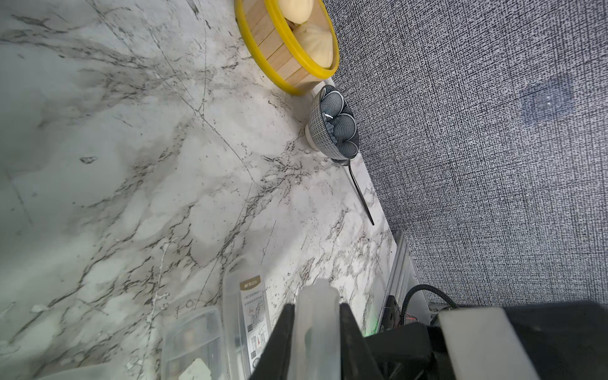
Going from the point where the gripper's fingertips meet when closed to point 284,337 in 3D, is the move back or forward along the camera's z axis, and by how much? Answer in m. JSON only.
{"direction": "back", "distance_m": 0.023}

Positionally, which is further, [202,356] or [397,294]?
[397,294]

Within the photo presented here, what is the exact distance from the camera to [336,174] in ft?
1.349

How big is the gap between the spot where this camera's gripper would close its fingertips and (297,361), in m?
0.022

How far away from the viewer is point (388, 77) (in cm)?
49.5

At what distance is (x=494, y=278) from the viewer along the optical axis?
0.567 metres

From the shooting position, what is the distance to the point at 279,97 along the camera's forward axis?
0.320 meters

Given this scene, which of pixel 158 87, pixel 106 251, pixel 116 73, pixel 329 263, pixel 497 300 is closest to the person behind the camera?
pixel 106 251

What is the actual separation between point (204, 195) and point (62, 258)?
0.314 ft

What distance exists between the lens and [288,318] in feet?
0.271

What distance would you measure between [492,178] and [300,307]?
1.887 ft

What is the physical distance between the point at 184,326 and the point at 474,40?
1.973 ft

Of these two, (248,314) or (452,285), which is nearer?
(248,314)

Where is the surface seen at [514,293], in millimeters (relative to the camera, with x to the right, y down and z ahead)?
(536, 246, 558)

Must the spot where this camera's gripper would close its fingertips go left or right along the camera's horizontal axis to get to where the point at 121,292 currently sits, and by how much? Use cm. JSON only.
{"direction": "left", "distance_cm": 13.0}

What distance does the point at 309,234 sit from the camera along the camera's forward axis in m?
0.314

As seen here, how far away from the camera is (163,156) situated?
181 millimetres

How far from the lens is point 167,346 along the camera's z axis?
15.9cm

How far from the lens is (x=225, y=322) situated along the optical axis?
0.194 m

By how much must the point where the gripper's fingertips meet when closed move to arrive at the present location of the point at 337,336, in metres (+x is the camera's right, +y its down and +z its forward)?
(0.010, -0.001, -0.017)

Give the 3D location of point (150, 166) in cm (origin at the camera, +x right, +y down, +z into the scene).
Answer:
(-13.0, -2.1, 17.3)

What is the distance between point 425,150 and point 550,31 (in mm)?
258

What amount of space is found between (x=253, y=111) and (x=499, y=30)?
1.509 feet

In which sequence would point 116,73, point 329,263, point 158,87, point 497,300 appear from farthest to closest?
point 497,300
point 329,263
point 158,87
point 116,73

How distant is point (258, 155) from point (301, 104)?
147 mm

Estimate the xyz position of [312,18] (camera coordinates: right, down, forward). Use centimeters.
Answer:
(0.4, -25.8, 33.4)

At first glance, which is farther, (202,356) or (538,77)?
(538,77)
